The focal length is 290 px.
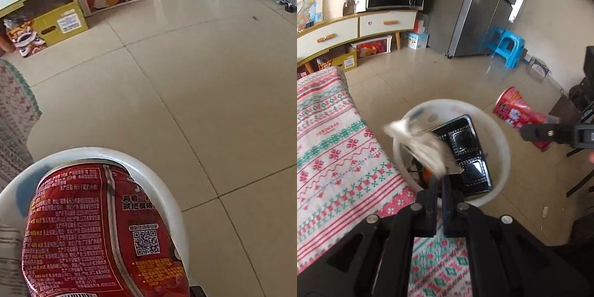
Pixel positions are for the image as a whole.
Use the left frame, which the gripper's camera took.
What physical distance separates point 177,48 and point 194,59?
79 mm

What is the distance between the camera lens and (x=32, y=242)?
87 millimetres

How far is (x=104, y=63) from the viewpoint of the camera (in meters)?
0.853

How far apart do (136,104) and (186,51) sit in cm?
25.7

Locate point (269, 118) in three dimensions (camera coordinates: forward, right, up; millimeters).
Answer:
(630, 284, 81)

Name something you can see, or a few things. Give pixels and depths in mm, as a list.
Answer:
- red can (107, 260): 86 mm
- white bin (166, 194): 205 mm

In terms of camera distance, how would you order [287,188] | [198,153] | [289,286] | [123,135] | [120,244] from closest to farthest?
[120,244] < [289,286] < [287,188] < [198,153] < [123,135]

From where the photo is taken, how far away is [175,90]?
724 millimetres

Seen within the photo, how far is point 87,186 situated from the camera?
98 mm

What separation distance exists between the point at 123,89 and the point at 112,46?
237 mm

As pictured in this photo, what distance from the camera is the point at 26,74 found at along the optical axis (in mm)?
917

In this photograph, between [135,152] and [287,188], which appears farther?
[135,152]

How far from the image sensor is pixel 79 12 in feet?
3.108

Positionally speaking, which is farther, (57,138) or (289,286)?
(57,138)

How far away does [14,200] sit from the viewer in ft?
0.806

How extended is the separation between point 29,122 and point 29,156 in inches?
4.60

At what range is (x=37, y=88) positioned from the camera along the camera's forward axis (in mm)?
850

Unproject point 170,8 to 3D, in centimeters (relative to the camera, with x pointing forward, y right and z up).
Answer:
(100.8, 9.4, 54.5)
